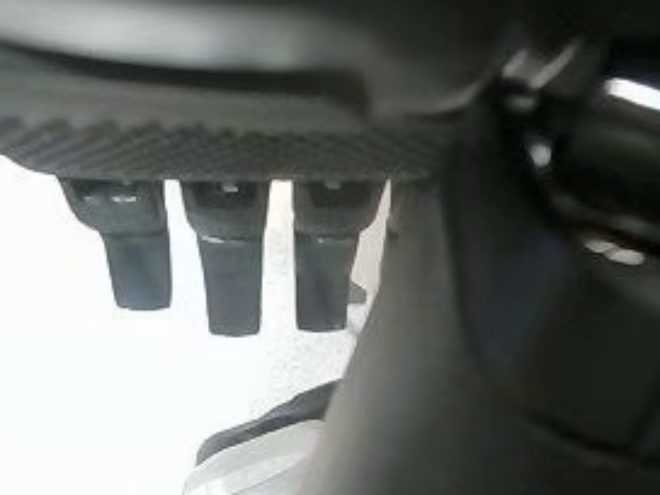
(1) hey which is further back, the point at [35, 350] or the point at [309, 124]
Solution: the point at [35, 350]
(2) hey which is further back, the point at [25, 280] or the point at [425, 387]
Solution: the point at [25, 280]
(3) how far between the point at [190, 69] and the point at [25, 280]
Solution: about 25.2 inches
